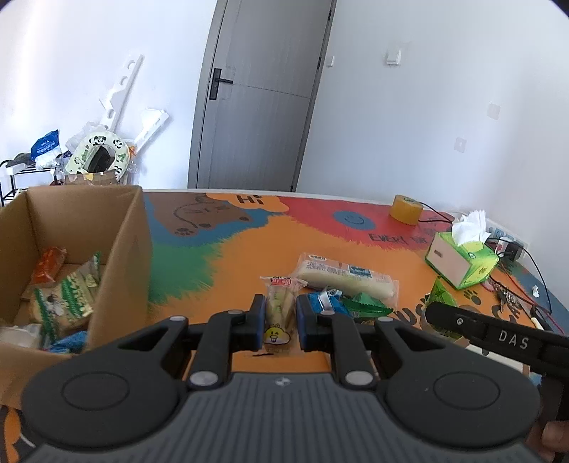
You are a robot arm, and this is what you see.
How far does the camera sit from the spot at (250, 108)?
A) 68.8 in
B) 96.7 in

A

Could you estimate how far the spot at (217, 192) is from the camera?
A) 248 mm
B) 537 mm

B

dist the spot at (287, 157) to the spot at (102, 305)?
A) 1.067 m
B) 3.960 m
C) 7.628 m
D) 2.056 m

D

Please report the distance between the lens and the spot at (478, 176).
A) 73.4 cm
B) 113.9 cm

A

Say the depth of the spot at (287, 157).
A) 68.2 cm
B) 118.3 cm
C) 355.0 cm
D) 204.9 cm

D

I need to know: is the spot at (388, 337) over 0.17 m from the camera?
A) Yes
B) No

B

